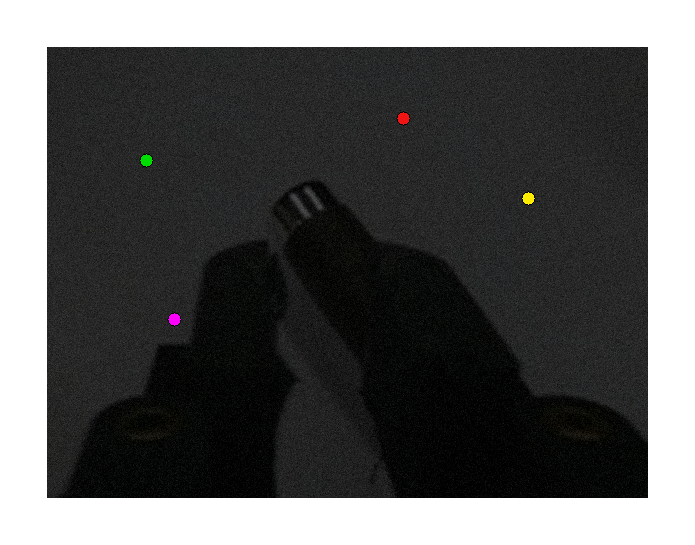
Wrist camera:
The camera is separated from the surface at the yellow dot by 209mm.
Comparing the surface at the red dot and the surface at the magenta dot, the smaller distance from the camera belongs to the surface at the magenta dot.
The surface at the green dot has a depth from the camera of 202mm.
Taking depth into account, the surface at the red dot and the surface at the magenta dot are 93mm apart.
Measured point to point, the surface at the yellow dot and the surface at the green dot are 104mm apart.
